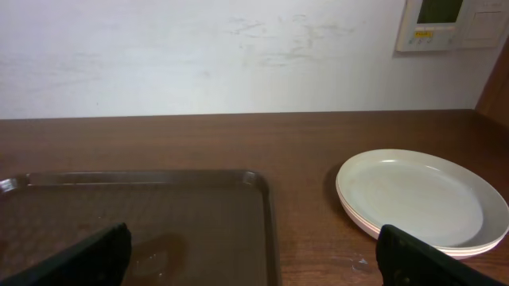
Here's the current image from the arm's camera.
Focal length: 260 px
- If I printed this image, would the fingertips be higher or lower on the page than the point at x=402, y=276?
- Higher
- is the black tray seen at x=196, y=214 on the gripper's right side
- No
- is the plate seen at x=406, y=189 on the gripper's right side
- Yes
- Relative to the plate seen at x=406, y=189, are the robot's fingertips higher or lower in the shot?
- Lower
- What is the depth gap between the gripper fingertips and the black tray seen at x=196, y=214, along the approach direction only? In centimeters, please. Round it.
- 19 centimeters
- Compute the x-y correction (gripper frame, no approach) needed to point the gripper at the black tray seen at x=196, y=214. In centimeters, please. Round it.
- Left 7 centimeters and down 15 centimeters
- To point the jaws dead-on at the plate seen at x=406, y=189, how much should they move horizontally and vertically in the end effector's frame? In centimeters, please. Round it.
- Right 21 centimeters and down 14 centimeters
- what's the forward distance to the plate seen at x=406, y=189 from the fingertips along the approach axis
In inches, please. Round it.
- 9 inches
